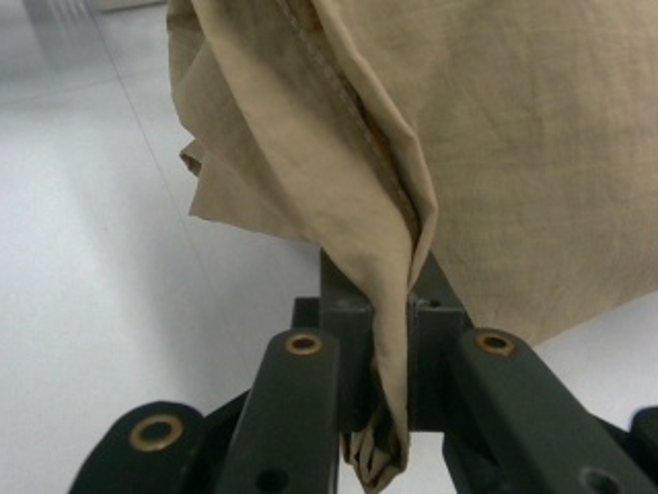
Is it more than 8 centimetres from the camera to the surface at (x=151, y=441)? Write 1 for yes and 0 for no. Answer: 0
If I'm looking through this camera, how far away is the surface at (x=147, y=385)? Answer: ~16.4 centimetres.
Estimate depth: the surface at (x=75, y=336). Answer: ~17.1 centimetres.
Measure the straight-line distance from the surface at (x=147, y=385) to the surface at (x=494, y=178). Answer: ~13.9 centimetres.
